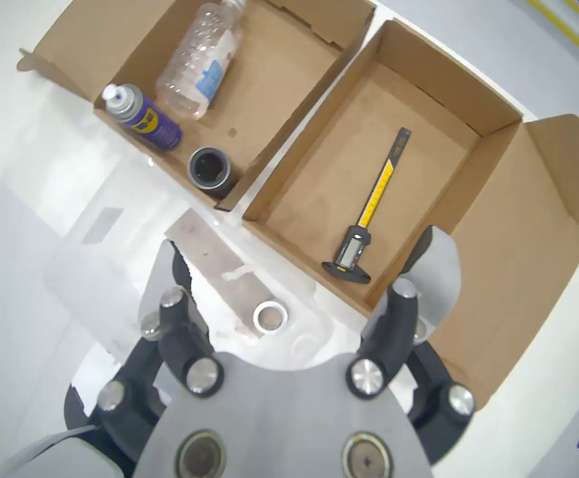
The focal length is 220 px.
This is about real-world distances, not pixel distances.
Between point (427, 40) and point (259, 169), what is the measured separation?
10.24 inches

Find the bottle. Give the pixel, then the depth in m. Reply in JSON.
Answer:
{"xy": [200, 59], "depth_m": 0.261}

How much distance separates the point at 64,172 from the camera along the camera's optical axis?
32.7cm

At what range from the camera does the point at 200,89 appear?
0.898 feet

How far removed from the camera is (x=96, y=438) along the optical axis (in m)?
0.537

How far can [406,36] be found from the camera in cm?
25.4

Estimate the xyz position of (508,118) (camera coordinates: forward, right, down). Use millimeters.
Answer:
(257, 283, -143)

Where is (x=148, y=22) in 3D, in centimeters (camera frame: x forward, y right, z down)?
(25.6, -18.3, -26.9)

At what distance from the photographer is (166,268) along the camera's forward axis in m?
0.097

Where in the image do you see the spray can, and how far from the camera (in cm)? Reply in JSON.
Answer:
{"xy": [145, 120], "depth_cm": 24.4}

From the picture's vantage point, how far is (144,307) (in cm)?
8.6

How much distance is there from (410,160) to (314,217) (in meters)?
0.163

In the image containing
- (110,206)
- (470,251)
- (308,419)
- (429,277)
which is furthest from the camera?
(110,206)

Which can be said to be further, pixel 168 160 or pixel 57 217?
pixel 57 217

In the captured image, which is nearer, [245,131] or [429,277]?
[429,277]

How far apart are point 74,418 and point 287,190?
116.3cm

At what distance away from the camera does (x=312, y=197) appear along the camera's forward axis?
31.6cm

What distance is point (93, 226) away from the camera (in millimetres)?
324

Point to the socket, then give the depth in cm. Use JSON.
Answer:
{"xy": [210, 171], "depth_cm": 26.3}

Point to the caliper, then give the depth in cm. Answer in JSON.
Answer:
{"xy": [376, 199], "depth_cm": 30.8}

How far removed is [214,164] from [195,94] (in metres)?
0.103
